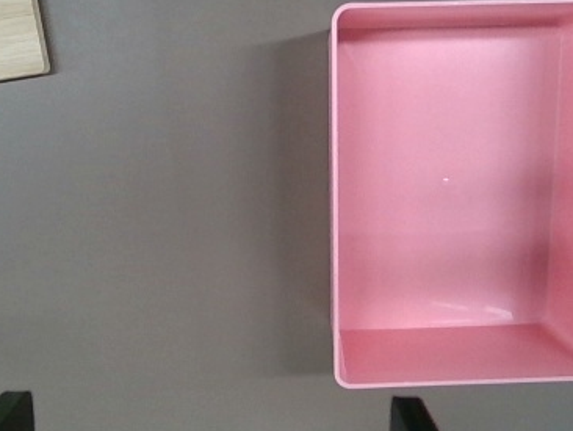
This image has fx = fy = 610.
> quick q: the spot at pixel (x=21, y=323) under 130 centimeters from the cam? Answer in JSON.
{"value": true}
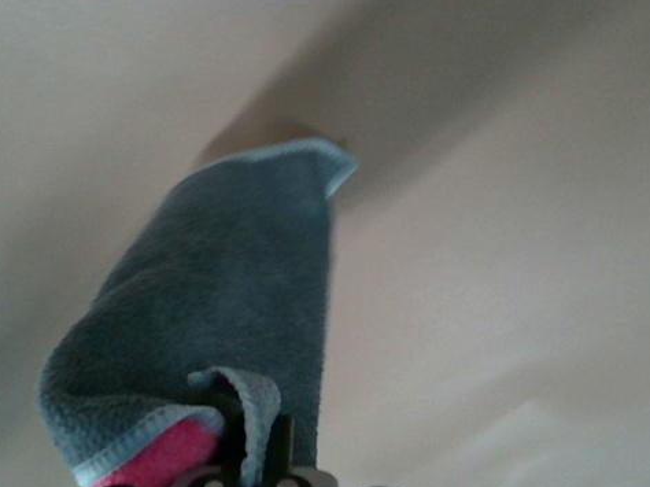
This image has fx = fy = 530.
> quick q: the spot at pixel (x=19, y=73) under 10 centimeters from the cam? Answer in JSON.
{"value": false}
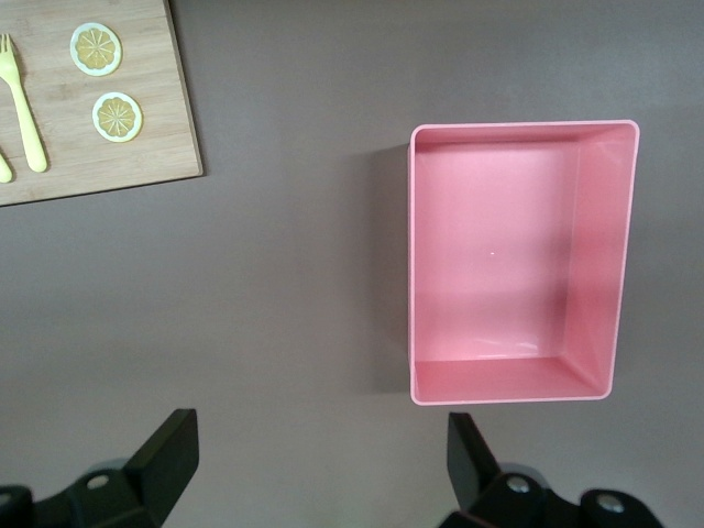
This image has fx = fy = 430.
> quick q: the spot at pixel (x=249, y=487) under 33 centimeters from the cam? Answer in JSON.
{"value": false}
